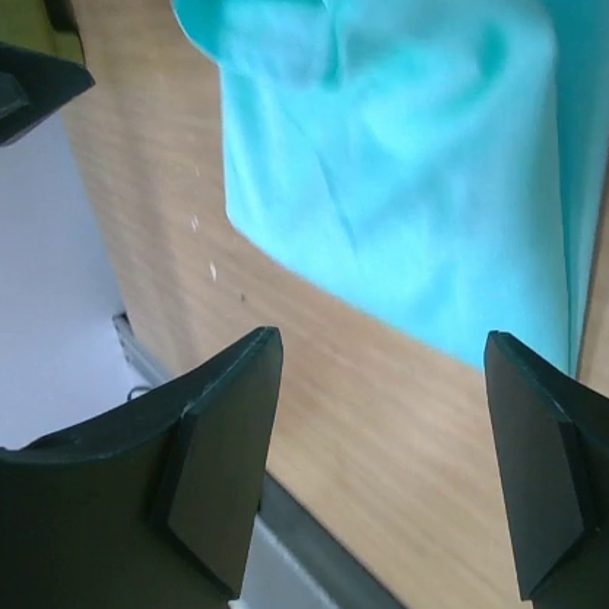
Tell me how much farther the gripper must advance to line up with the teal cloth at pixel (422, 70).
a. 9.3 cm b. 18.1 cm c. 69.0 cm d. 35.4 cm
a. 9.3 cm
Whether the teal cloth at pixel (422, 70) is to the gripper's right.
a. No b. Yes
b. Yes
